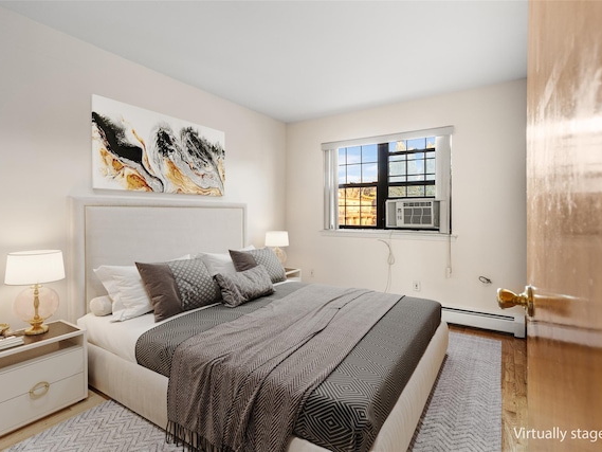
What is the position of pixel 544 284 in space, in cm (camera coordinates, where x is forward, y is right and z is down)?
(58, 41, 10)

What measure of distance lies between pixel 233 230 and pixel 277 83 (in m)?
1.68

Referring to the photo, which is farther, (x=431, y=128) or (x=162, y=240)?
(x=431, y=128)

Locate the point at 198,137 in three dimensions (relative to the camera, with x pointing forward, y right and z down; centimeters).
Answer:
(353, -110, -95)

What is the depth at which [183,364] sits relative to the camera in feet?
5.75

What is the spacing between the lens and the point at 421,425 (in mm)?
1967

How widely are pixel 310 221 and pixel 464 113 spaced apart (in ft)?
7.48

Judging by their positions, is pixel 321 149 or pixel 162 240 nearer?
pixel 162 240

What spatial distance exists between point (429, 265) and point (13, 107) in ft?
13.3

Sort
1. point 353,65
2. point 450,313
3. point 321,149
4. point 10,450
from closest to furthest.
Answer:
point 10,450
point 353,65
point 450,313
point 321,149

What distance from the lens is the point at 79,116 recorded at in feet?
8.45

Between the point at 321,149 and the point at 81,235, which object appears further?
the point at 321,149

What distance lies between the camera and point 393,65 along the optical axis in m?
3.06

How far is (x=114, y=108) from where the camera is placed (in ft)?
9.11

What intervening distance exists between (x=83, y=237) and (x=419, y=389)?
2527mm

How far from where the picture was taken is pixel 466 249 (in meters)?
3.73

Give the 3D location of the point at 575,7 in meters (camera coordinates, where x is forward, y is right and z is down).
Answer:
(0.36, 0.29, -0.23)

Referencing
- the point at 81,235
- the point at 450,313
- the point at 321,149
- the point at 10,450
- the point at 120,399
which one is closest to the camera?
the point at 10,450

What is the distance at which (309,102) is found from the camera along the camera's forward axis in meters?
4.02

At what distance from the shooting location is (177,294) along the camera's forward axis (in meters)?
2.44

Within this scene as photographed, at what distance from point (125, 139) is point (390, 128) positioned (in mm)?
2946

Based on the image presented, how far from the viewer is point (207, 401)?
1.62 m

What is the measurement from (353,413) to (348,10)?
237 centimetres
